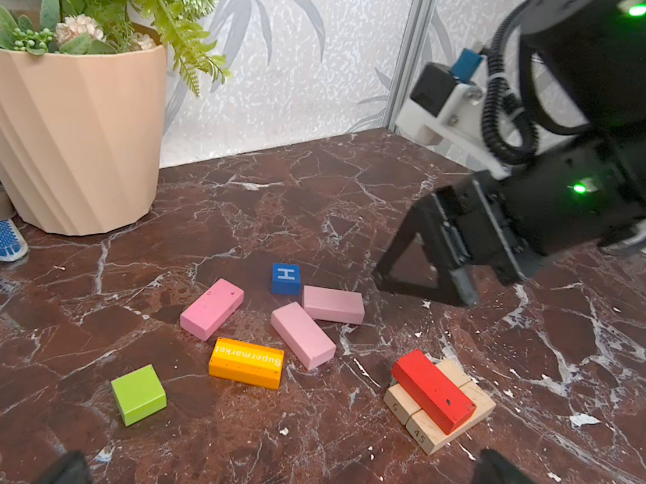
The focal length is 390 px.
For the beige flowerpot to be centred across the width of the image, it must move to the right.
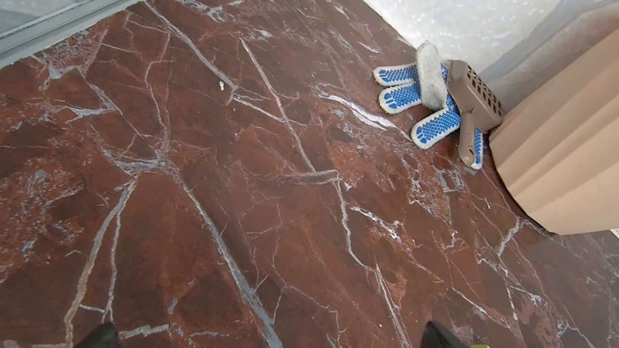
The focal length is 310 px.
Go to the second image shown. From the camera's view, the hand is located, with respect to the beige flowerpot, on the left.
